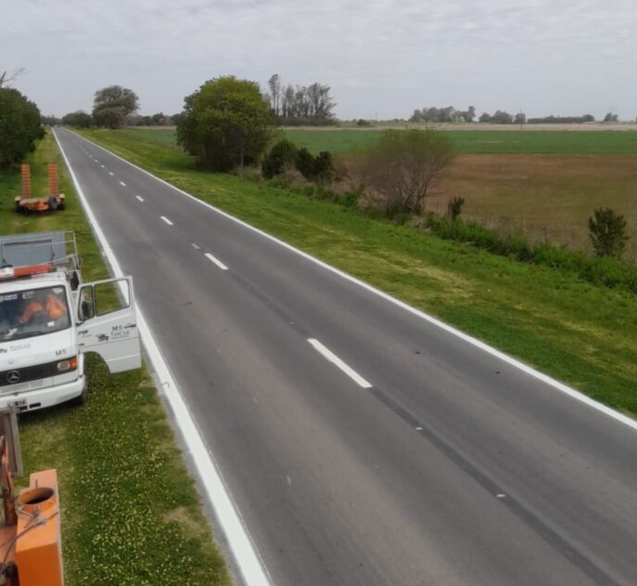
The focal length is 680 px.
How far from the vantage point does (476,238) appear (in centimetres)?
2271

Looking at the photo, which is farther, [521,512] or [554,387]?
[554,387]

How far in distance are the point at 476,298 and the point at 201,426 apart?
8823 millimetres

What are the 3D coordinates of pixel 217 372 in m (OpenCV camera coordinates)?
(-1.67, 1.32, 11.28)

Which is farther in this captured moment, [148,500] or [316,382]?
[316,382]

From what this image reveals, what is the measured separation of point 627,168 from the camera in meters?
64.8

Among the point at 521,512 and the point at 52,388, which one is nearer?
the point at 521,512

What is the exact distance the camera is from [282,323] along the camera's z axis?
1388 centimetres

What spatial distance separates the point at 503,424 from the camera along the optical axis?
9340mm

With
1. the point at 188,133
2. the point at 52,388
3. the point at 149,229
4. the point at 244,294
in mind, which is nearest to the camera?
the point at 52,388

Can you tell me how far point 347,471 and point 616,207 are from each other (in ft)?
115

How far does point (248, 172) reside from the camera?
45.9m

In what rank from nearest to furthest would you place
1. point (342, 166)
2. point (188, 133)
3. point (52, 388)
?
point (52, 388) → point (342, 166) → point (188, 133)

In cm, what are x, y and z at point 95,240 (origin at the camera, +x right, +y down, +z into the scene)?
(-739, -176, 2261)

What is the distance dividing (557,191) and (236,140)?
22785 millimetres

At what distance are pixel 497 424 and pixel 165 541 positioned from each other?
4.76 meters

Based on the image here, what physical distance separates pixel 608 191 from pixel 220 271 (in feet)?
120

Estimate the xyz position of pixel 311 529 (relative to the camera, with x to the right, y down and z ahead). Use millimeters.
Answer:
(-66, 2420, 6993)

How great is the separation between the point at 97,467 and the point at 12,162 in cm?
4618

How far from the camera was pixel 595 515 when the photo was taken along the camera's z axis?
723 cm

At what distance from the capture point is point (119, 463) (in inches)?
327

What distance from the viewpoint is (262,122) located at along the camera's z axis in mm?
46540

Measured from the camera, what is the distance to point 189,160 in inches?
2258
